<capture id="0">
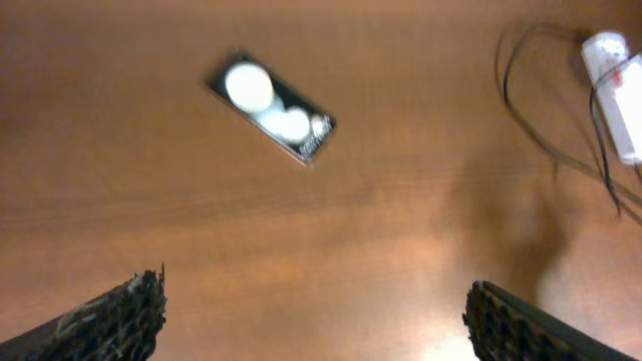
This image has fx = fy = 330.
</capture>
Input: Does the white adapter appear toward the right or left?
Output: right
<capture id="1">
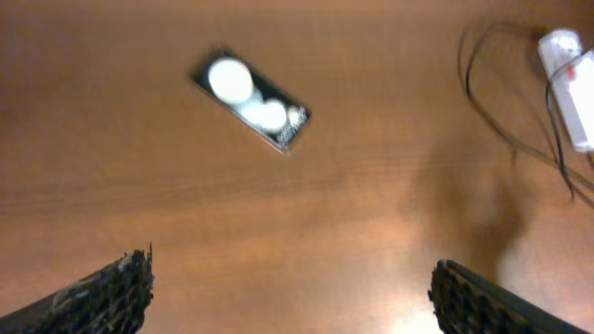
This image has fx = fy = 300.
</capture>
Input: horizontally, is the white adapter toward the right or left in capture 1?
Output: right
